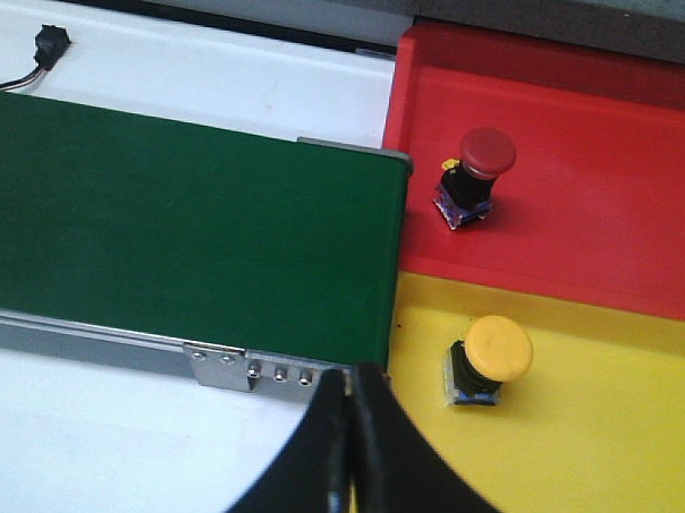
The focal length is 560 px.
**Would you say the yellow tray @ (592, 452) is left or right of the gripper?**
Right.

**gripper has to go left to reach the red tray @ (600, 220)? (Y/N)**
N.

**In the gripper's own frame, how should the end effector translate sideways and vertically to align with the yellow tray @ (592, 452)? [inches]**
6.0 inches right / 6.6 inches down.

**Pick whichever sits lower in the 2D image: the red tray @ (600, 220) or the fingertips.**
The fingertips.

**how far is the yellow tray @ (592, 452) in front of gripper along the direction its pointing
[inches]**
7.6 inches.

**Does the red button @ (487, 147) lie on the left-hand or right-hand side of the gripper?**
Right.

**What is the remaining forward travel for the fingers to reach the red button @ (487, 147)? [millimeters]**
277 millimeters.

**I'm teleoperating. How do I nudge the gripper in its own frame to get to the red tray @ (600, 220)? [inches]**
7.7 inches right / 2.2 inches down / 13.0 inches forward.

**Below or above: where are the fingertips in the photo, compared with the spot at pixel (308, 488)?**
Above.

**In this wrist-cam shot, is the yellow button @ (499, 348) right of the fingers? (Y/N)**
Y.

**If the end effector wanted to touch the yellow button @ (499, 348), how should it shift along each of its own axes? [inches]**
3.2 inches right / 3.3 inches down / 6.9 inches forward.

